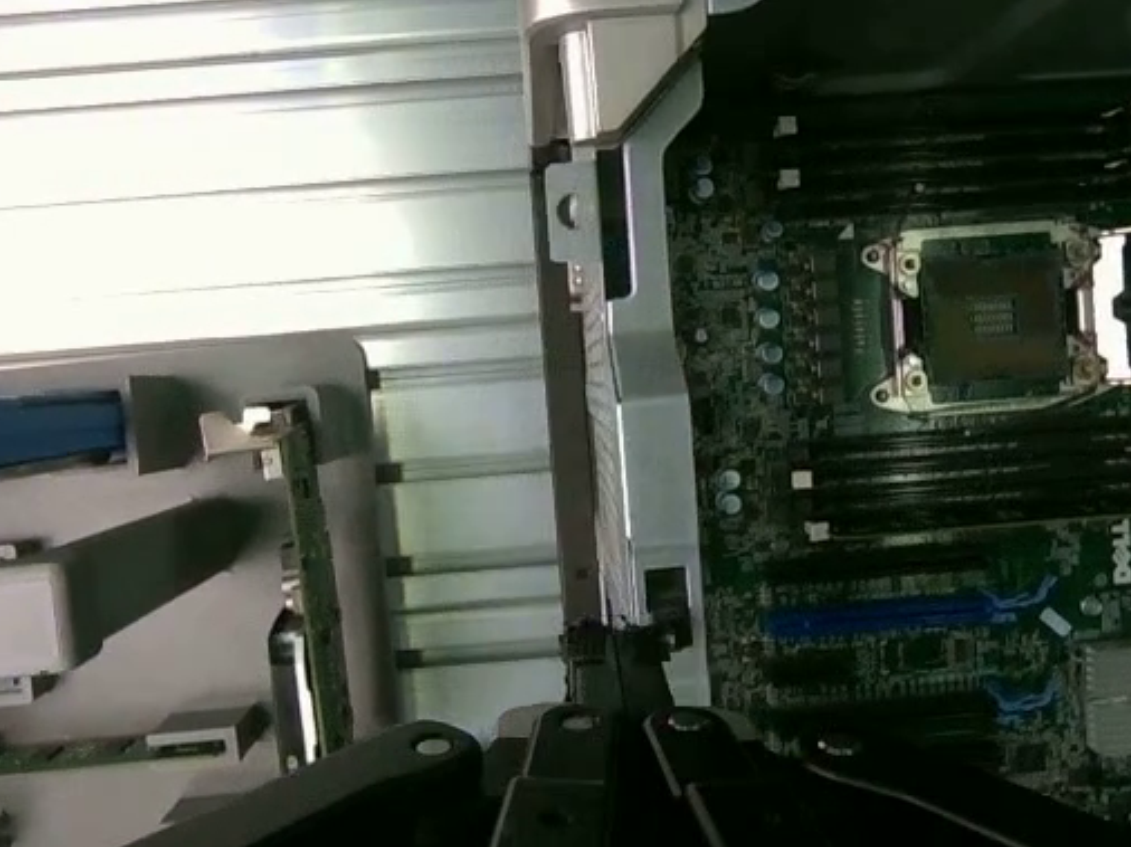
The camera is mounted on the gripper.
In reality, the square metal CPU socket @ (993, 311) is 8.2 cm wide.
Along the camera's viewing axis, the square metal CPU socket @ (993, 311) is 35.3 cm out.
